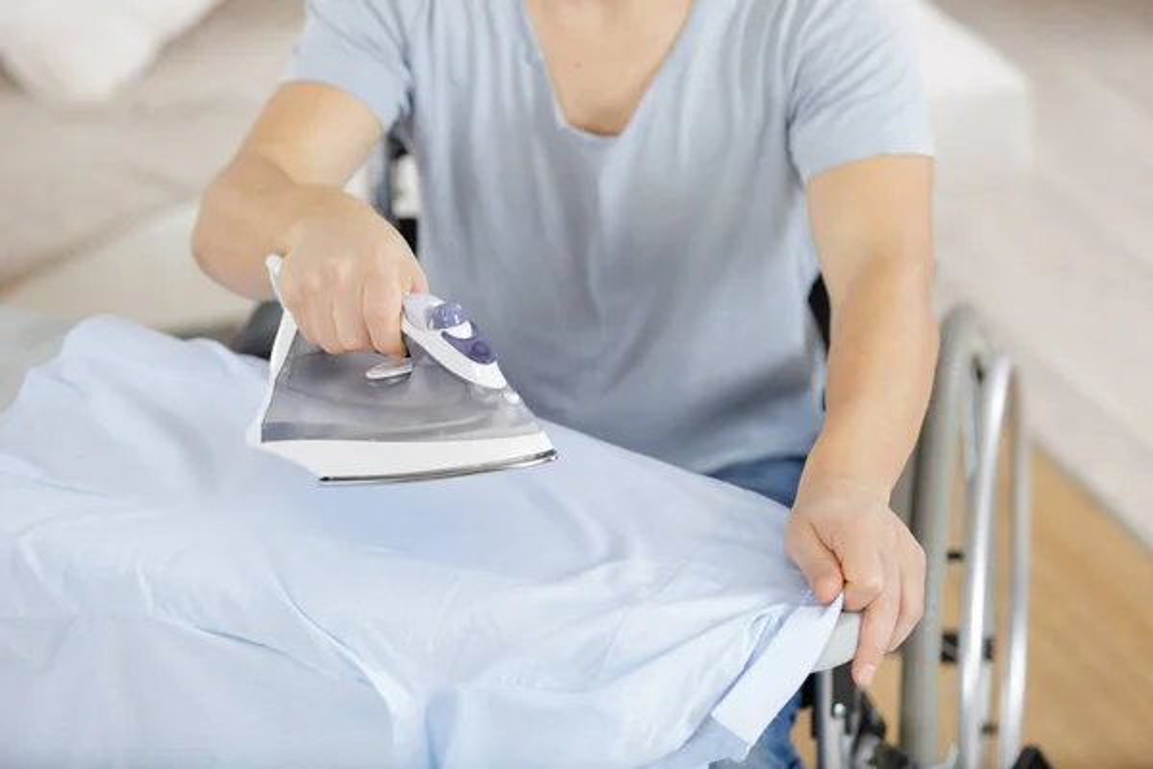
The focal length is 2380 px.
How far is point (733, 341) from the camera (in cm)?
253.4
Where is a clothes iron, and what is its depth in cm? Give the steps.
Pixel: (398, 402)
Edges: (268, 395), (537, 421)
Apparent size = √((537 - 268)² + (421 - 395)²) = 270 px
Physical size ≈ 23.0 cm
Depth = focal length × physical size / apparent size = 2380 × 23.0 / 270 = 202.7 cm
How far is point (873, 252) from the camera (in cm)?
232.6
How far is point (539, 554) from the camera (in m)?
2.06
